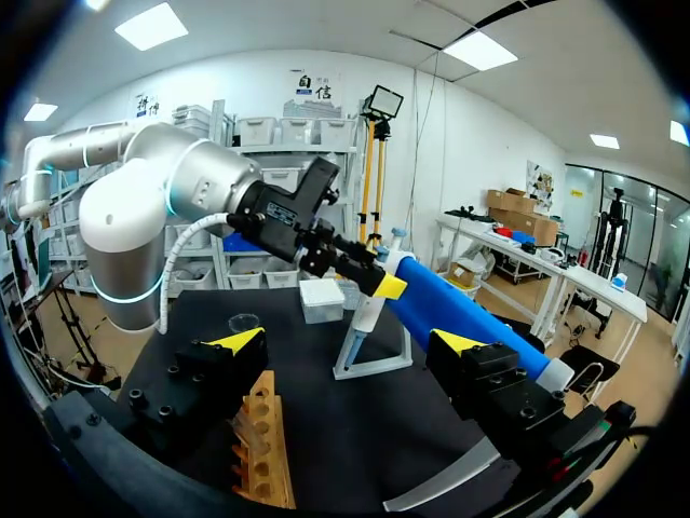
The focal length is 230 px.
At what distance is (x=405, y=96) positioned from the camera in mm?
2070

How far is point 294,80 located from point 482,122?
2.56m

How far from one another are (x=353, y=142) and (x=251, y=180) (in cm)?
172.4

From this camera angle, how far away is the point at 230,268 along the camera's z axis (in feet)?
6.25

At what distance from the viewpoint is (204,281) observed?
5.415 feet

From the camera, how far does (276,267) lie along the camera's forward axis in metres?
2.13

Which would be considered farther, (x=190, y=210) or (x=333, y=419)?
(x=333, y=419)

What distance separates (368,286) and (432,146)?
2.74 m

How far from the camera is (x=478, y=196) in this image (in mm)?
2760

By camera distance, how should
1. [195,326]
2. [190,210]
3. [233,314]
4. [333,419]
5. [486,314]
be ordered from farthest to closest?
[233,314] > [195,326] > [333,419] > [190,210] > [486,314]

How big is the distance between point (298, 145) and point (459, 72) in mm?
2222

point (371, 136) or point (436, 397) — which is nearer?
point (436, 397)

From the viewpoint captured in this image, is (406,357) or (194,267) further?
(194,267)

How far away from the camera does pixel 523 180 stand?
288.9cm

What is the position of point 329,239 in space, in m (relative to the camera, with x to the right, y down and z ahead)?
(-0.016, -0.021, 0.235)

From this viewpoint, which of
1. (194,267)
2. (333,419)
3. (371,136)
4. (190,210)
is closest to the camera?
(190,210)

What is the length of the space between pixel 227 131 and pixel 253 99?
47.8 cm

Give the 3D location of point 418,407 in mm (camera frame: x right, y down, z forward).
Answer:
(129, 265, 328)

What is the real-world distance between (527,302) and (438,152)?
2.11m

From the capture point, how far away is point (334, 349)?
484 mm

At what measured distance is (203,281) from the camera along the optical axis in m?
1.64

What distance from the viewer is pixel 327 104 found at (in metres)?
1.95

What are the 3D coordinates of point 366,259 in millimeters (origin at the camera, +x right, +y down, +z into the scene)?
(23, 1, 238)
